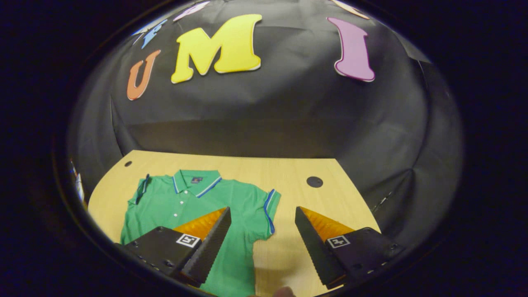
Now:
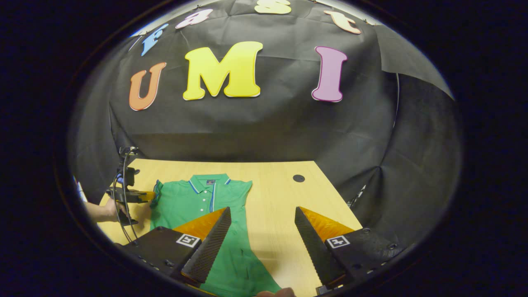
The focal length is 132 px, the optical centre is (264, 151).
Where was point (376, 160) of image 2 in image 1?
[410, 161]
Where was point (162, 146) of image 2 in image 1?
[154, 137]
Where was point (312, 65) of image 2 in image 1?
[328, 35]
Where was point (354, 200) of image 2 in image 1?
[376, 207]
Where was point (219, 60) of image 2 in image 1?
[211, 36]
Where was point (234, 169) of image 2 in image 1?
[230, 166]
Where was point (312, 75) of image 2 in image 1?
[331, 44]
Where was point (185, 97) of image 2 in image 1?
[172, 80]
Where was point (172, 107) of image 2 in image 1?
[161, 93]
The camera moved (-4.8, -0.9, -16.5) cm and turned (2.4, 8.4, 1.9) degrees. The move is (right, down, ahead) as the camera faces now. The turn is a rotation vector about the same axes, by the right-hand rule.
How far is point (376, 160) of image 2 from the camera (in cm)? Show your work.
Same point in image 1: (410, 161)
Lens distortion: too large to triangulate
Depth ≈ 56.3 cm
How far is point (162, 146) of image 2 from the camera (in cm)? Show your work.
Same point in image 1: (154, 137)
Lens distortion: too large to triangulate
Depth ≈ 55.5 cm
